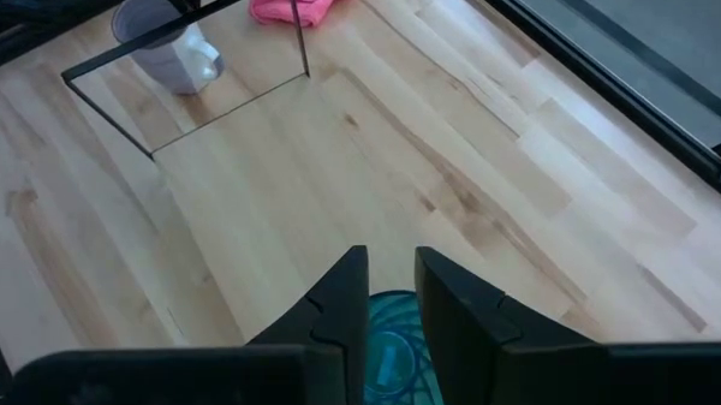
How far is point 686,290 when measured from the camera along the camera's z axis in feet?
1.388

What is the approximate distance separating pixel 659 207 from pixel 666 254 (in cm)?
5.6

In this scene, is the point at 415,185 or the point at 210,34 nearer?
the point at 415,185

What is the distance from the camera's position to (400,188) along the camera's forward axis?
1.527 feet

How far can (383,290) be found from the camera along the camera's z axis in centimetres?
38.7

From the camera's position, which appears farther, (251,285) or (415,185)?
(415,185)

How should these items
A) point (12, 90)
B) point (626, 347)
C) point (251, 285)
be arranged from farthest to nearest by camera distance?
point (12, 90), point (251, 285), point (626, 347)

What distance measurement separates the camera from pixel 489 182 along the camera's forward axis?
46.7 centimetres

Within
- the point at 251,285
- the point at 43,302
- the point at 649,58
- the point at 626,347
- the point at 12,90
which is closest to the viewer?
the point at 626,347

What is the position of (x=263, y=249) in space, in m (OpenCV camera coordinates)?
(-0.098, 0.047, 0.398)

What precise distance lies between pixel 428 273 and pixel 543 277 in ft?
1.275

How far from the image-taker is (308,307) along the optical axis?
7.1 cm

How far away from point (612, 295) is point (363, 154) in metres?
0.313

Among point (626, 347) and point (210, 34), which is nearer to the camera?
point (626, 347)

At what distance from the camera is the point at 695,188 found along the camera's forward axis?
18.18 inches

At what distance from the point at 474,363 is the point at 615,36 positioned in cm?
201.2

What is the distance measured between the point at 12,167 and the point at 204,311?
0.311 metres

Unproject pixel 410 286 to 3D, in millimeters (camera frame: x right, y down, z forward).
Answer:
(50, 84, 392)

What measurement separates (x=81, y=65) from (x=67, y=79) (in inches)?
0.61

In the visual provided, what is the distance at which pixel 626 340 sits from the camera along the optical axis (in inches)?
15.99

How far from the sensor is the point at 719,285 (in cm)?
42.4

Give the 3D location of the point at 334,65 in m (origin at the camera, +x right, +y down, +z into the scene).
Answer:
(-0.035, -0.185, 0.525)

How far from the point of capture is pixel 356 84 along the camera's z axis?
0.514 meters
